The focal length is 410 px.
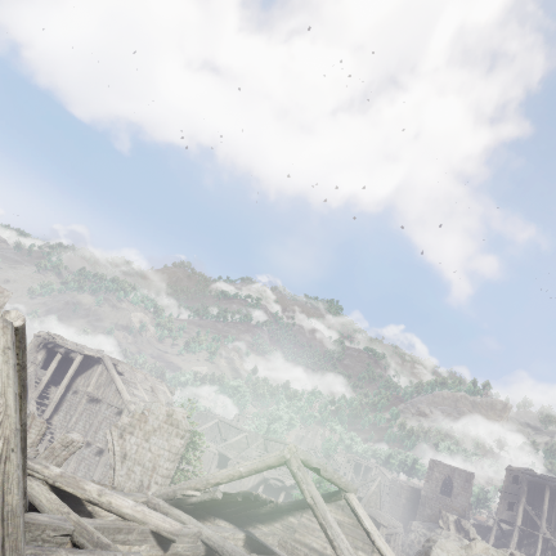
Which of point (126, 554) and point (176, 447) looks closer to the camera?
point (126, 554)

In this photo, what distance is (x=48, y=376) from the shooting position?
3210cm

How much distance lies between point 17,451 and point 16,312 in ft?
8.11

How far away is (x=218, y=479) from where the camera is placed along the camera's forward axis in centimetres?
1279

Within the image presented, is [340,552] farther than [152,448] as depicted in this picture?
No

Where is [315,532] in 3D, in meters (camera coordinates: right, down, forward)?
(1.46, 9.72, 14.97)

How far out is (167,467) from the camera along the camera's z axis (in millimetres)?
15567

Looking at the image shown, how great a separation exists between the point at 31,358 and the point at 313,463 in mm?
30160

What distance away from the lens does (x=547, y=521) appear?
40.3m

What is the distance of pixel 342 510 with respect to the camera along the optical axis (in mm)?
15016

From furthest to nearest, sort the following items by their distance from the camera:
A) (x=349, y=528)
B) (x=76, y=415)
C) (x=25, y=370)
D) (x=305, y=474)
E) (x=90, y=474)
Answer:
(x=76, y=415) > (x=90, y=474) > (x=349, y=528) > (x=305, y=474) > (x=25, y=370)

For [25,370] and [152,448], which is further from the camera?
[152,448]

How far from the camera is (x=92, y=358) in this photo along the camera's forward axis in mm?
34094

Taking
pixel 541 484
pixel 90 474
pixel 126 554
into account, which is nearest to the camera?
pixel 126 554

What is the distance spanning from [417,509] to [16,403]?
65.1m

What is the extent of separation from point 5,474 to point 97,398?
101ft

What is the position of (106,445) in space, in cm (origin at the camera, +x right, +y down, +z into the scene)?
(-1205, 1201, 2864)

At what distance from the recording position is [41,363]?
33.9 m

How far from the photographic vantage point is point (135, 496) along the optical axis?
12.9 m

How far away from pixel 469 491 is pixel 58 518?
59778mm

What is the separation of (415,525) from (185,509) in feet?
134

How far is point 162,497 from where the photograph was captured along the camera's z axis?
13.4 metres

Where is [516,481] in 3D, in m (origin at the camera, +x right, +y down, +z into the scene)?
(27.27, 23.50, 44.68)
